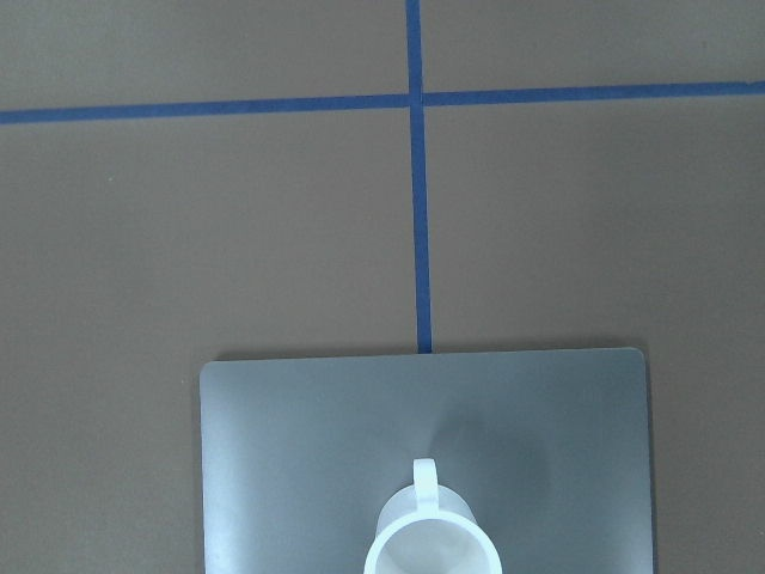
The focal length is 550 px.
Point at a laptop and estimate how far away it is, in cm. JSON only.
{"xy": [300, 455], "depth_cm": 38.5}
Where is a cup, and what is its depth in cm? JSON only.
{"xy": [430, 544], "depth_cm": 35.3}
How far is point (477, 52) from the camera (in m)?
0.395
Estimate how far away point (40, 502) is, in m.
0.396
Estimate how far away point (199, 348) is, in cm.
39.8
